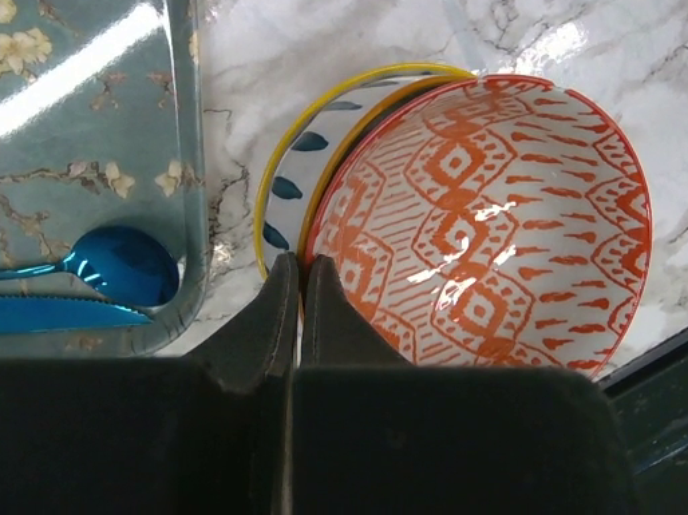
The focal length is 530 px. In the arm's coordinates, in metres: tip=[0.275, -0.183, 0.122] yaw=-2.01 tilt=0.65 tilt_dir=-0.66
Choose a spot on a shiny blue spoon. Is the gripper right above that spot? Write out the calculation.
Shiny blue spoon: pixel (118, 260)
Where the gripper would land: (282, 188)
Offset right in the image ≈ -0.071 m
Offset up in the image ≈ -0.022 m
Image right, in the arm's axes = (cos(yaw), sin(yaw)) = (cos(-2.01), sin(-2.01)) = (-0.425, -0.905)
Image up, in the arm's axes = (-sin(yaw), cos(yaw)) = (0.905, -0.425)
Move = offset right × image right + offset up × image up = -0.071 × (-0.425, -0.905) + (-0.022) × (0.905, -0.425) = (0.010, 0.074) m
Goal = tip + move = (0.275, -0.183) + (0.010, 0.074) = (0.285, -0.109) m
Length of the move = √(0.010² + 0.074²) = 0.075 m
Lined up (within 0.02 m)? 0.075 ≥ 0.02, so no
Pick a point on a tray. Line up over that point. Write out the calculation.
Tray: pixel (50, 92)
Where the gripper would land: (282, 188)
Offset right in the image ≈ -0.096 m
Offset up in the image ≈ 0.045 m
Image right, in the arm's axes = (cos(yaw), sin(yaw)) = (cos(-2.01), sin(-2.01)) = (-0.425, -0.905)
Image up, in the arm's axes = (-sin(yaw), cos(yaw)) = (0.905, -0.425)
Move = offset right × image right + offset up × image up = -0.096 × (-0.425, -0.905) + 0.045 × (0.905, -0.425) = (0.082, 0.068) m
Goal = tip + move = (0.275, -0.183) + (0.082, 0.068) = (0.357, -0.115) m
Length of the move = √(0.082² + 0.068²) = 0.107 m
Lined up before the move (within 0.02 m)? 0.107 ≥ 0.02, so no
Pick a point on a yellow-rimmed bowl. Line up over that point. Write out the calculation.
Yellow-rimmed bowl: pixel (323, 134)
Where the gripper would land: (282, 188)
Offset right in the image ≈ 0.008 m
Offset up in the image ≈ 0.036 m
Image right, in the arm's axes = (cos(yaw), sin(yaw)) = (cos(-2.01), sin(-2.01)) = (-0.425, -0.905)
Image up, in the arm's axes = (-sin(yaw), cos(yaw)) = (0.905, -0.425)
Move = offset right × image right + offset up × image up = 0.008 × (-0.425, -0.905) + 0.036 × (0.905, -0.425) = (0.029, -0.023) m
Goal = tip + move = (0.275, -0.183) + (0.029, -0.023) = (0.304, -0.206) m
Length of the move = √(0.029² + (-0.023)²) = 0.037 m
Lined up before the move (within 0.02 m)? 0.037 ≥ 0.02, so no
